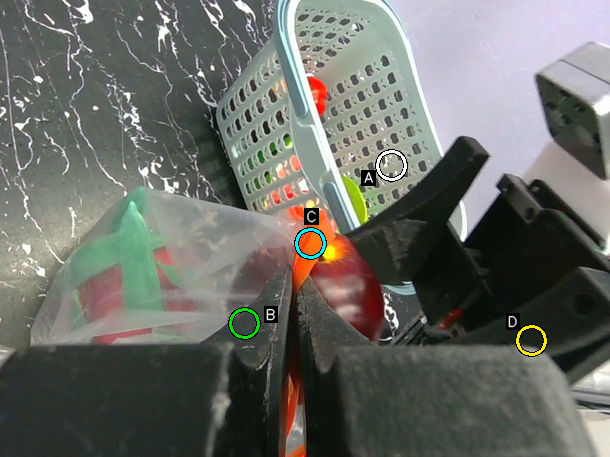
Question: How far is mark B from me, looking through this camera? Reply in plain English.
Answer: Roughly 9.1 cm from the viewpoint.

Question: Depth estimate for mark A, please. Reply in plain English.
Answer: About 47.6 cm.

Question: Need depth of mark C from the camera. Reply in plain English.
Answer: 15.0 cm, roughly.

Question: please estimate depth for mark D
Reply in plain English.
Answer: I'd say 13.5 cm.

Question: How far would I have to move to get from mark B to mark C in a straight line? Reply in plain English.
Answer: Looks like 6.5 cm.

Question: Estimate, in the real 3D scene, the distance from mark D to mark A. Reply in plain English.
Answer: Looks like 36.5 cm.

